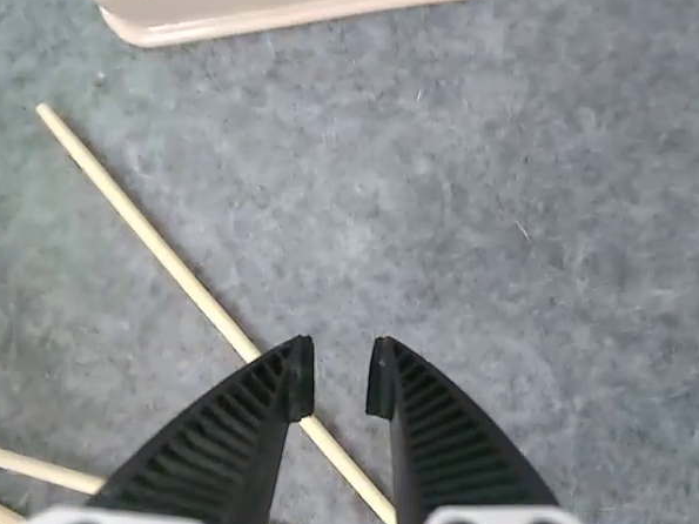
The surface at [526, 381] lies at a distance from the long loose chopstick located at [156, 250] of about 13.6 cm.
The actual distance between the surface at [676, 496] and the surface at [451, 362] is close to 8.5 cm.
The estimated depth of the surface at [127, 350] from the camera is 19.1 cm.
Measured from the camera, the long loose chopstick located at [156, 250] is 18.9 cm away.
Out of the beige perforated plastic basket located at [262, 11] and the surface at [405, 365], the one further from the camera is the beige perforated plastic basket located at [262, 11].
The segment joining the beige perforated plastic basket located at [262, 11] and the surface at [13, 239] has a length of 12.1 cm.
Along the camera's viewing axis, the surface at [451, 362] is 18.0 cm out.
